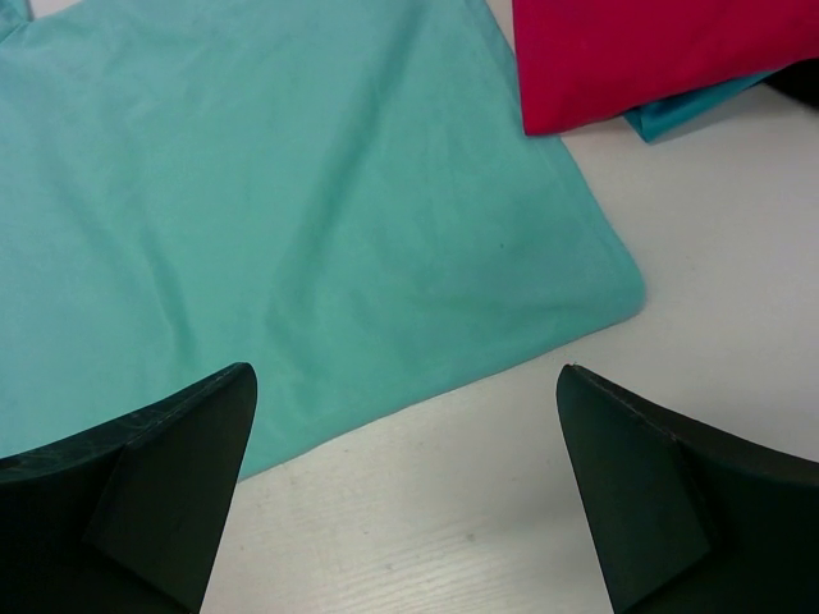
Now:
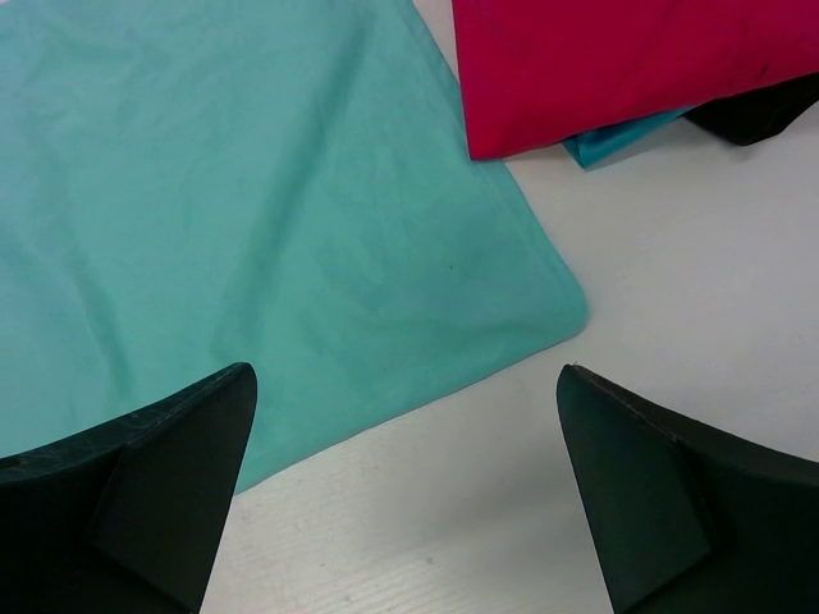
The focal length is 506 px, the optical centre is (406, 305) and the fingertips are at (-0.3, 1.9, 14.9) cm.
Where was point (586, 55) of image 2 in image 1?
[651, 20]
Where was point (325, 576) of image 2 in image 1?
[368, 543]
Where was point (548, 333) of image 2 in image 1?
[601, 315]
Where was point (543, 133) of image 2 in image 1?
[602, 105]
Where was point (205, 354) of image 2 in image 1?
[260, 326]
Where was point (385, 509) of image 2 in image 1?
[429, 484]
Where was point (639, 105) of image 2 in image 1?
[708, 72]
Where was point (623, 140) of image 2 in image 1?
[692, 110]
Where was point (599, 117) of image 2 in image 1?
[663, 86]
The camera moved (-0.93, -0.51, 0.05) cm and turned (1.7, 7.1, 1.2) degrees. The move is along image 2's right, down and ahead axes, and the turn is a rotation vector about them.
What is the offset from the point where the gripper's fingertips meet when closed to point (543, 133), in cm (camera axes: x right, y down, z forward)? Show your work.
In image 1: (602, 105)
Lens distortion: small, but the parallax is too slight for a reliable depth
Depth by eye ≈ 32.9 cm
Right of the camera = (x - centre x) × depth / focal length = (543 - 406) × 32.9 / 506 = 8.9 cm
Down from the camera = (y - centre y) × depth / focal length = (133 - 305) × 32.9 / 506 = -11.2 cm
From the fingertips = (right, down, depth) - fingertips = (8.9, -11.2, 32.9) - (-0.3, 1.9, 14.9) = (9.2, -13.1, 18.0) cm
Would closing now pinch that exact spot? no
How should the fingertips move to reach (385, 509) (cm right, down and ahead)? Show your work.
In image 1: (429, 484)
Lens distortion: small
With the camera's turn undone = (429, 484) rotated by (-1.7, -7.1, -1.2) degrees = (370, 502)
Parallax in x = 370 - 385 = -15 px
Pixels from centre = 370 - 406 = -36 px
Depth = (focal length × move right - pixels from centre × move ahead) / parallax = (506 × (-0.93) - (-36) × 0.05) / (-15) = (-470.58 - (-1.8)) / (-15) = -468.78 / (-15) = 31.3 cm
Right of the camera = (x - centre x) × depth / focal length = (385 - 406) × 31.3 / 506 = -1.3 cm
Down from the camera = (y - centre y) × depth / focal length = (509 - 305) × 31.3 / 506 = 12.6 cm
From the fingertips = (right, down, depth) - fingertips = (-1.3, 12.6, 31.3) - (-0.3, 1.9, 14.9) = (-1.0, 10.7, 16.4) cm
Would closing now pinch that exact spot? no
